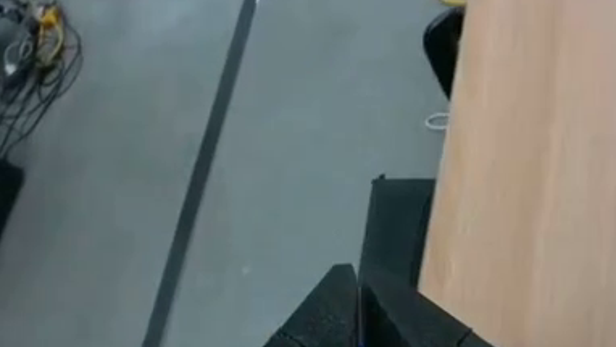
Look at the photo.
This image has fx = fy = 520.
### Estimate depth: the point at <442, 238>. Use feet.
0.7

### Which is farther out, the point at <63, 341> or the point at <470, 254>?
point at <63, 341>

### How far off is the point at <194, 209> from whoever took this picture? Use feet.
5.4

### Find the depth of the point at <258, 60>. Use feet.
5.7

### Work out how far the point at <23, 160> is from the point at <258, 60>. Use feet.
3.9

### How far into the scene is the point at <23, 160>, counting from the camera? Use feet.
7.2

